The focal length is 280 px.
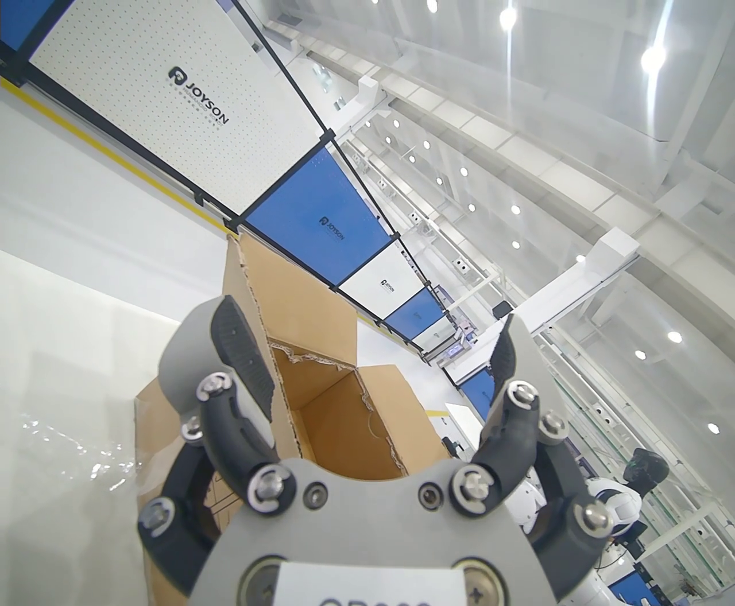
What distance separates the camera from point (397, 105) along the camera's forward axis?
7.837 metres

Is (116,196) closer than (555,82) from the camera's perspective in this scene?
Yes

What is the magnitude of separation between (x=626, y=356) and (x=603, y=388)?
106.2 centimetres

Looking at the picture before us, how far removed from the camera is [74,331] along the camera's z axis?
0.306 m

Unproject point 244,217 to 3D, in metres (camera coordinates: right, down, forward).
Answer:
(-1.127, -0.744, 2.336)

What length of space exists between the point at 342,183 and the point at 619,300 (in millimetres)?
6849

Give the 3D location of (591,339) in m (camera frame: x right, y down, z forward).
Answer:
(5.964, 0.999, 7.375)

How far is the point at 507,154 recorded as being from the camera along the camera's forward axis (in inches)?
236.42

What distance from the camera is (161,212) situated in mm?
1612

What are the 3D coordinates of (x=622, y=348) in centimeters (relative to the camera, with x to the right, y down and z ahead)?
(655.7, 120.4, 694.8)

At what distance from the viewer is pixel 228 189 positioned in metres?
2.116

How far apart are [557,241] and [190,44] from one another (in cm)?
733.1

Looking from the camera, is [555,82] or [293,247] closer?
[293,247]

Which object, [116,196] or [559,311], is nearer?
[116,196]

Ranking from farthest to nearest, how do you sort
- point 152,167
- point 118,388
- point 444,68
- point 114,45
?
point 444,68, point 152,167, point 114,45, point 118,388

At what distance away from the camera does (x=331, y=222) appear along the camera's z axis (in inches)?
108.51

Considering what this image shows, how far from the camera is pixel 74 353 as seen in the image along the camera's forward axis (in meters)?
0.292

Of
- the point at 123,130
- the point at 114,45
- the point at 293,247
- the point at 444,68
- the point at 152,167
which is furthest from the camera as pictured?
the point at 444,68

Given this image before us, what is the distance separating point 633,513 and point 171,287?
2.720m

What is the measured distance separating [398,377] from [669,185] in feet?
22.251

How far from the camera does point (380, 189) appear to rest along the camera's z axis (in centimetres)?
781.0

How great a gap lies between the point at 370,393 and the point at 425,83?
879.7cm

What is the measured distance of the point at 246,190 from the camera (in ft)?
7.138
